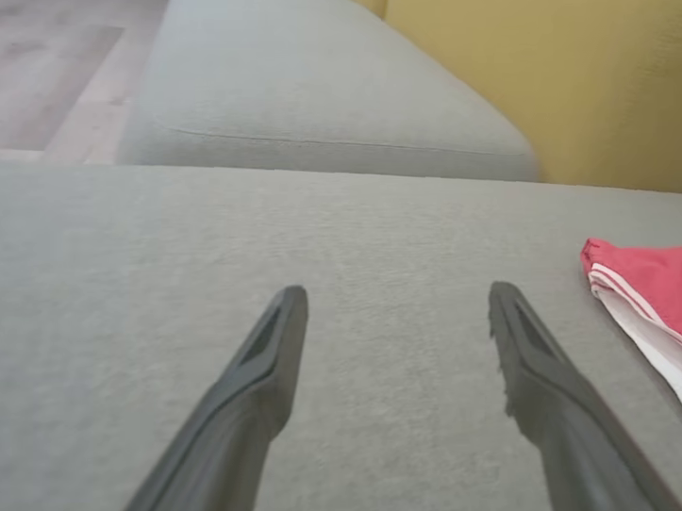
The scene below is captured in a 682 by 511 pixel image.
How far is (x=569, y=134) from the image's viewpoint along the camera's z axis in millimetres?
650

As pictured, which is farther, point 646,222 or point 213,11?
point 213,11

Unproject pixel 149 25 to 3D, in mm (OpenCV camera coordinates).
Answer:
(-864, -1045, 2178)

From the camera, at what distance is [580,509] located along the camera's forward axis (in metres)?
0.062

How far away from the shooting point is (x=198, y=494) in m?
0.061

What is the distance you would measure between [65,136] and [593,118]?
1.188 meters

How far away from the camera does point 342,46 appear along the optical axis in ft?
2.641

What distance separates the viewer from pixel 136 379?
7.91 inches

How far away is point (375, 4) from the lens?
5.066 ft

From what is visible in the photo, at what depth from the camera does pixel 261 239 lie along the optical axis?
0.292 metres

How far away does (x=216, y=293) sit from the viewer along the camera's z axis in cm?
24.6

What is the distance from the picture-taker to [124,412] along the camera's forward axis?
18.8 centimetres

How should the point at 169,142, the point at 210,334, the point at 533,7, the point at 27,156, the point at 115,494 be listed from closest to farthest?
the point at 115,494
the point at 210,334
the point at 169,142
the point at 533,7
the point at 27,156

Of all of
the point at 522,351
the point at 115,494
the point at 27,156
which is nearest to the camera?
the point at 522,351

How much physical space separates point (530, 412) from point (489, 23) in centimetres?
95.5

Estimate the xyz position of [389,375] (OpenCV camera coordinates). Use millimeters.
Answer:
(22, 56, 213)

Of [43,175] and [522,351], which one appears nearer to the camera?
[522,351]

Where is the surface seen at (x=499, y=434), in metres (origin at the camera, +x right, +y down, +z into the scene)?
(0.069, 0.079, 0.194)

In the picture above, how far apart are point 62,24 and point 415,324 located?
7.624 ft

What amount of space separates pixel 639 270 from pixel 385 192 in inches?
7.69

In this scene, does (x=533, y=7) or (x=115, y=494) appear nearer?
(x=115, y=494)

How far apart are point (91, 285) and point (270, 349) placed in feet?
0.636

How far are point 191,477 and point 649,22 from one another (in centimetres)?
69.1
